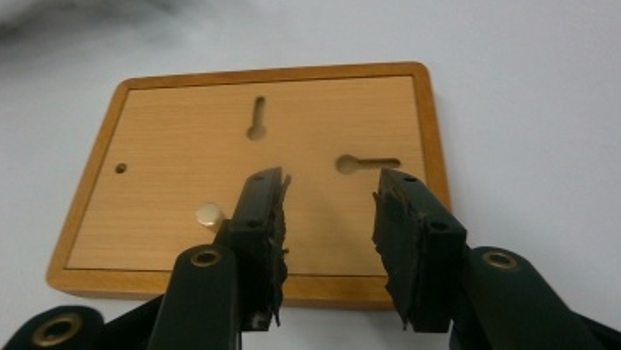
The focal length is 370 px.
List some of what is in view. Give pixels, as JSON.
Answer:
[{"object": "pale round knob", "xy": [208, 214]}]

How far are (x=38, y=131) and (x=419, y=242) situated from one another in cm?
23.7

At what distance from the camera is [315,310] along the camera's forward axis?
0.153m

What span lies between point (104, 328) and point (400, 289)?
5.9 centimetres

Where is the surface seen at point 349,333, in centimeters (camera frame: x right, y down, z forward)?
(1.6, 6.4, 14.7)

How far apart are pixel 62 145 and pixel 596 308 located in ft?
0.896

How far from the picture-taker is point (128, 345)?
62 millimetres

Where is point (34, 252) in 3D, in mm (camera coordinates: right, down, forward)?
(-137, 39, 175)

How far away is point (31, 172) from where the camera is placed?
0.200m

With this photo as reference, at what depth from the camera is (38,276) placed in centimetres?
16.9

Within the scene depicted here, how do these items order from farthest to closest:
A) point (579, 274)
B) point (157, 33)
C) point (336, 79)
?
point (157, 33)
point (336, 79)
point (579, 274)

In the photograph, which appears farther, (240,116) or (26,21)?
(26,21)

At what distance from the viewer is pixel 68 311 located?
59 mm

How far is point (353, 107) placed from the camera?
0.588ft

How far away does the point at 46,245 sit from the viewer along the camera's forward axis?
0.176 m

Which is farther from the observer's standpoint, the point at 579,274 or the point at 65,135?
the point at 65,135

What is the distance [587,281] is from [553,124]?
0.080 meters

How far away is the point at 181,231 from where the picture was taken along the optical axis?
15.5 centimetres
